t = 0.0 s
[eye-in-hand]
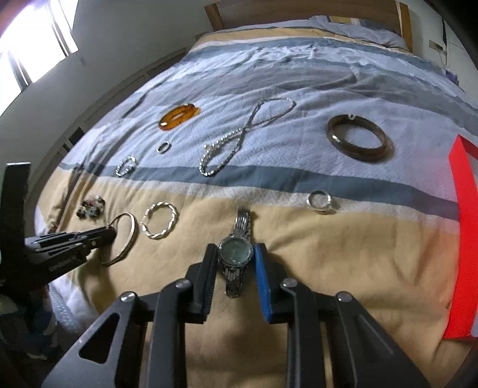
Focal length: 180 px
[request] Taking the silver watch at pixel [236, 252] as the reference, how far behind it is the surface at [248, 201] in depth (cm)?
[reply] 3.0 centimeters.
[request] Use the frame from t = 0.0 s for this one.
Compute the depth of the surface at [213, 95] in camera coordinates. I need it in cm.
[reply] 31.5 centimeters.
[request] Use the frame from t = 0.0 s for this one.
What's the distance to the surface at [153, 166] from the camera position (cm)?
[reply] 22.7 centimeters.
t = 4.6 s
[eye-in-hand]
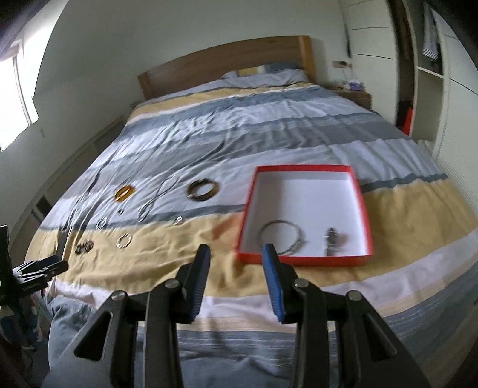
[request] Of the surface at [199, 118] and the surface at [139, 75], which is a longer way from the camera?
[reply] The surface at [139, 75].
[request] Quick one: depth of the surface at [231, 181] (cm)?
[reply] 43.7 centimeters.
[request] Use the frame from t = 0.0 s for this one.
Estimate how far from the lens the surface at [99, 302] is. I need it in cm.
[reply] 11.8 centimeters.
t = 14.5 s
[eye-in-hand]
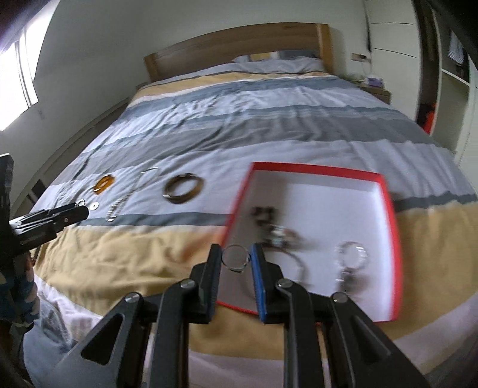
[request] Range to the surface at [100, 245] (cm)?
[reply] 26.8 centimeters.
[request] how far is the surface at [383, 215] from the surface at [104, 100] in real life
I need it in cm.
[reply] 230.9 centimeters.
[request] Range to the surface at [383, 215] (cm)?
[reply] 19.1 centimeters.
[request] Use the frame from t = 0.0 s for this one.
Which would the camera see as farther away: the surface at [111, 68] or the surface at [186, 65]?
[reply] The surface at [111, 68].
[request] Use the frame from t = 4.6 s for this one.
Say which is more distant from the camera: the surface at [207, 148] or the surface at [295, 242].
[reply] The surface at [207, 148].
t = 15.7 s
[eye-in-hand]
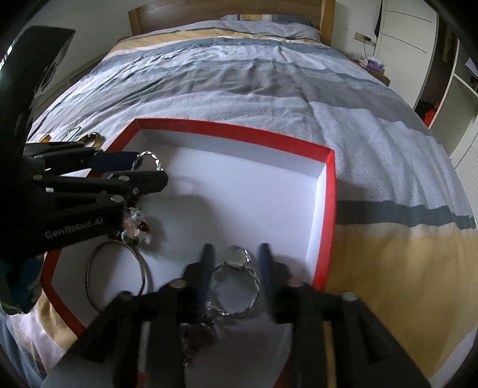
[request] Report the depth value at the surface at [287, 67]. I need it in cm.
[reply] 35.4 centimeters.
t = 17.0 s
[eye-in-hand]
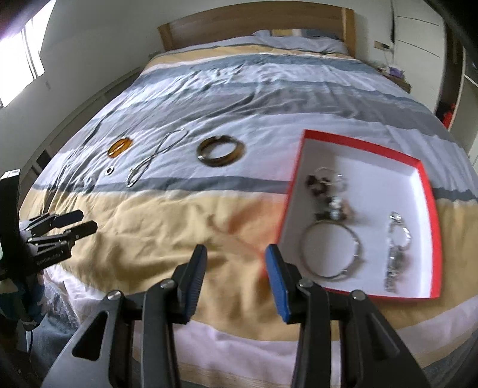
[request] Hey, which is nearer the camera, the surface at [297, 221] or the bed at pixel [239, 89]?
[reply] The surface at [297, 221].
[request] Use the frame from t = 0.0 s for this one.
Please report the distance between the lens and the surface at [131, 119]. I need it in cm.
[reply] 40.5 centimeters.
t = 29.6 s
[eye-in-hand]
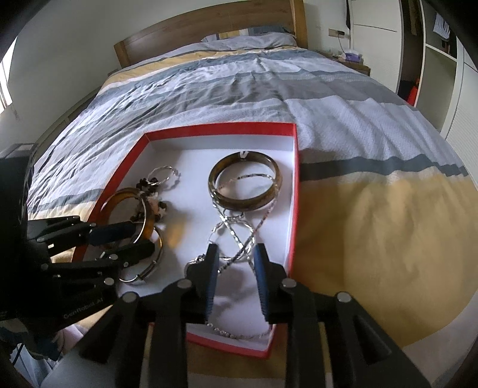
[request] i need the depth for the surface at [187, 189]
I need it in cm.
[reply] 19.9 centimeters.
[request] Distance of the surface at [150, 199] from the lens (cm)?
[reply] 17.7 centimeters.
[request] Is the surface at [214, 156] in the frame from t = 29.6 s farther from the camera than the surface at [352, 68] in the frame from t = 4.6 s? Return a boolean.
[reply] False
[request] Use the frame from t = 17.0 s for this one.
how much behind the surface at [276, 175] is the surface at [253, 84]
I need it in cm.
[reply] 25.0 centimeters.
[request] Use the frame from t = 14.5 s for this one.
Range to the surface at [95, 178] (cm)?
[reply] 46.0 centimeters.
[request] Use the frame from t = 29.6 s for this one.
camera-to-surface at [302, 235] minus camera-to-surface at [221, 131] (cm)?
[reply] -6.5 centimeters.
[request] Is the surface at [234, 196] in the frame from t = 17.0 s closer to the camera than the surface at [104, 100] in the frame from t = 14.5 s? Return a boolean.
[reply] True
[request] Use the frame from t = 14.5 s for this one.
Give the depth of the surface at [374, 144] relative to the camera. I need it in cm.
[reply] 31.1 centimeters.
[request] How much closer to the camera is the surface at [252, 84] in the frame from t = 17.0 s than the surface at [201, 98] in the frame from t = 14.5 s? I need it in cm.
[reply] 35.3 centimeters.
